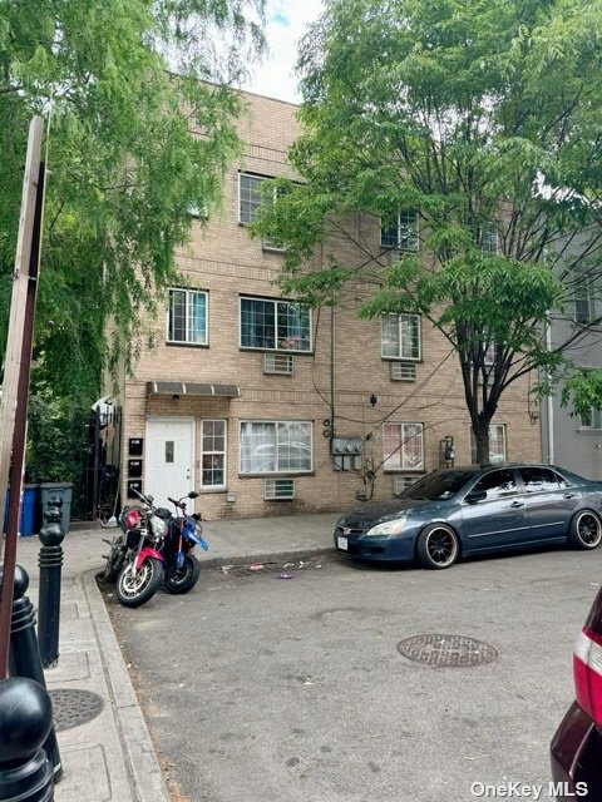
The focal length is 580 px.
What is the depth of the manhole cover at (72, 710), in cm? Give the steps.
Edges: (51, 703), (104, 703)
True size ≈ 35.5 cm
Size in the image = 104 − 51 = 53 px
Depth = focal length × true size / size in the image = 580 × 35.5 / 53 = 388.5 cm
